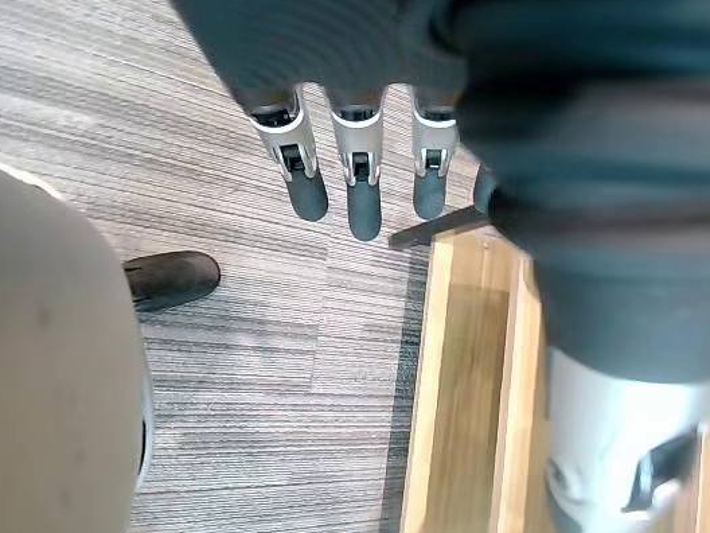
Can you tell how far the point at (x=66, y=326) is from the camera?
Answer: about 13.6cm
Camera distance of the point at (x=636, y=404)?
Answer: about 5.9cm
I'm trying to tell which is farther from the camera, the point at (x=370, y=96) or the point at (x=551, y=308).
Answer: the point at (x=370, y=96)
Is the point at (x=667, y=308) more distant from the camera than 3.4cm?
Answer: yes
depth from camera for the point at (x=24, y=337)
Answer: about 12.0cm
